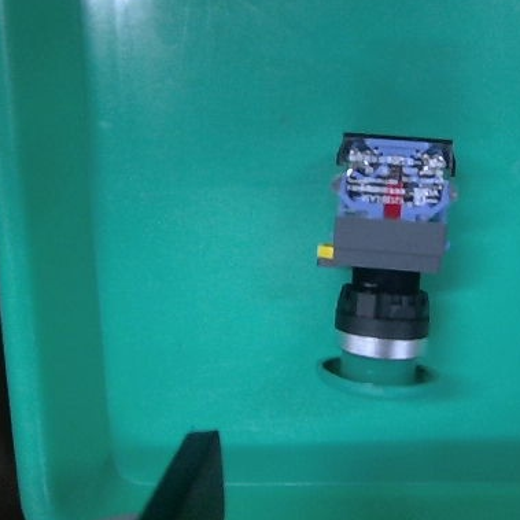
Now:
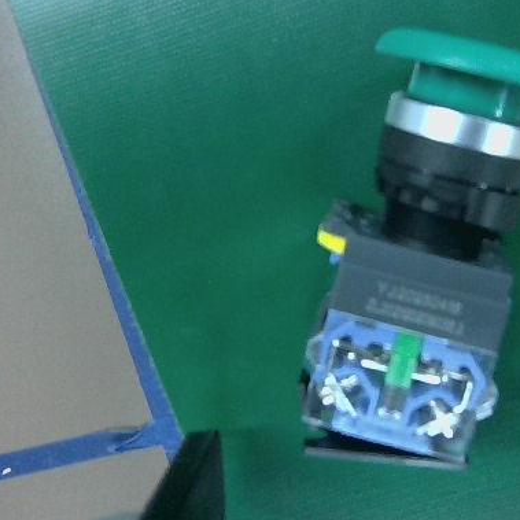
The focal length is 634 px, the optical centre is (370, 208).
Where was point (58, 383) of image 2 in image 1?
out of view
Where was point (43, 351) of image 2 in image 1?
out of view
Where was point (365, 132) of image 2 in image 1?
out of view
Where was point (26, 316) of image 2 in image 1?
out of view
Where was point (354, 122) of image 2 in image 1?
out of view
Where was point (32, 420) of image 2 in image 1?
out of view
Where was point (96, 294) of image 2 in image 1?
out of view
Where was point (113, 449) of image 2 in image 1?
out of view
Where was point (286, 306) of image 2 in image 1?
out of view
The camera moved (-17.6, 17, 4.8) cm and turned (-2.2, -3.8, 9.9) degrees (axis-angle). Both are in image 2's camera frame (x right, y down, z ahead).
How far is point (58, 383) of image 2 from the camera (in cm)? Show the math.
Match in image 1: out of view, so can't triangulate
Estimated depth ≈ 23.1 cm
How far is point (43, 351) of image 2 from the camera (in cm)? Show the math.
Match in image 1: out of view, so can't triangulate
Estimated depth ≈ 23.0 cm
